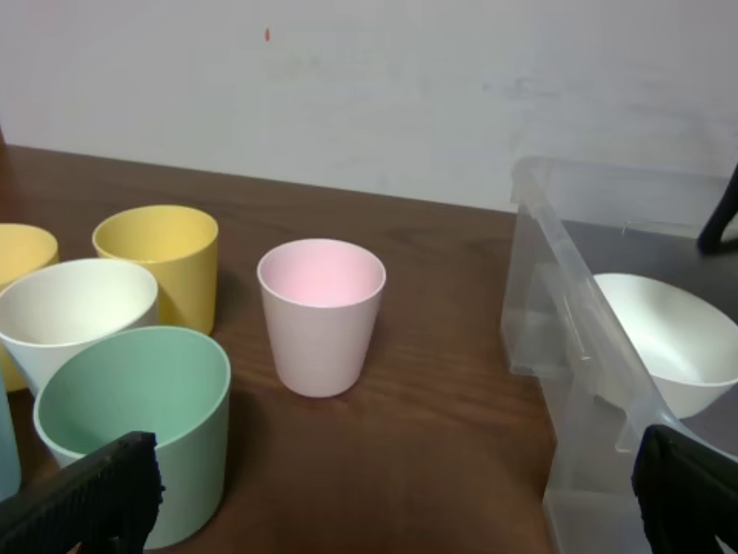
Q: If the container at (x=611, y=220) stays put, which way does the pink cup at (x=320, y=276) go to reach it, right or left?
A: right
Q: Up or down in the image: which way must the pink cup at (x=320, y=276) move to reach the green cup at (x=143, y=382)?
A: down
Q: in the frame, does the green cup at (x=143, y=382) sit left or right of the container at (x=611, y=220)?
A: left
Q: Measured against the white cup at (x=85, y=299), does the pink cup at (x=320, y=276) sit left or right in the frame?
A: right
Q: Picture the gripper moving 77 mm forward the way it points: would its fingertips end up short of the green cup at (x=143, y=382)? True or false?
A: true
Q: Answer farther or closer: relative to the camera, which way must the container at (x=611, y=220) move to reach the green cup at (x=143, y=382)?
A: closer
